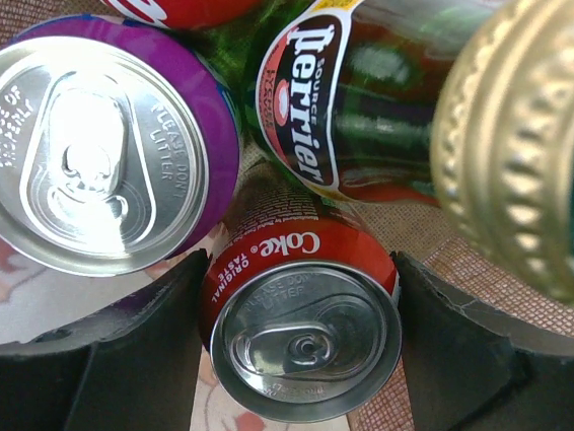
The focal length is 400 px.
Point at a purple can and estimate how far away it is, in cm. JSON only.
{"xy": [112, 152], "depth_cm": 8.6}
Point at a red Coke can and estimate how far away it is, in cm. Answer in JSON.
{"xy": [163, 1], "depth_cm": 8.5}
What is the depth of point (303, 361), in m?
0.111
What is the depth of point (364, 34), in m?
0.072
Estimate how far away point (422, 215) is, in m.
0.227
